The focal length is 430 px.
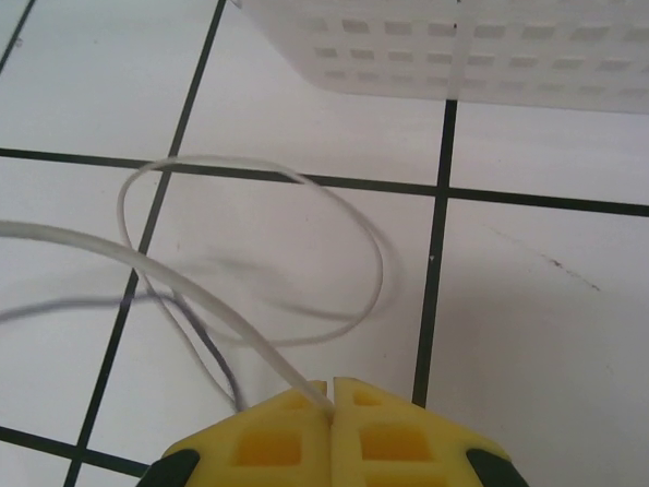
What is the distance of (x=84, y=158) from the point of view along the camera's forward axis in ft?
0.555

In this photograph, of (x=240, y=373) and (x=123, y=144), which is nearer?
(x=240, y=373)

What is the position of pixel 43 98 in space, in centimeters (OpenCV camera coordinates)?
(-12.1, -6.2, 18.4)

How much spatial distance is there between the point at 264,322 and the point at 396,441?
0.072 meters

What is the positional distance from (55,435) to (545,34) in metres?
0.183

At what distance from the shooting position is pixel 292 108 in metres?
0.160

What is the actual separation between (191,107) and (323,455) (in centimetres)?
14.5

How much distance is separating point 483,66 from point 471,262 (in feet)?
0.190

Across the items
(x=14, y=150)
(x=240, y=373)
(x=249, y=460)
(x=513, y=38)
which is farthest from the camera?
(x=14, y=150)

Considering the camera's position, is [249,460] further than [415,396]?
No

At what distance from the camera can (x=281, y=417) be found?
7.4 cm

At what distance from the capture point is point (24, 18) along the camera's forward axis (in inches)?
7.97

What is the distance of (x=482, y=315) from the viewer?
0.126 m

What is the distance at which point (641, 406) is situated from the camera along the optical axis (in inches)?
4.43

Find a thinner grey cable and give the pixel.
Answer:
(201, 358)

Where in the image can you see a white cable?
[381,273]

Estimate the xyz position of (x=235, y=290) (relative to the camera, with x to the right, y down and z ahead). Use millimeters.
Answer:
(-29, 16, 141)

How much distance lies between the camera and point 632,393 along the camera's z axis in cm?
11.4

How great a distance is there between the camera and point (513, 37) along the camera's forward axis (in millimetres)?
111
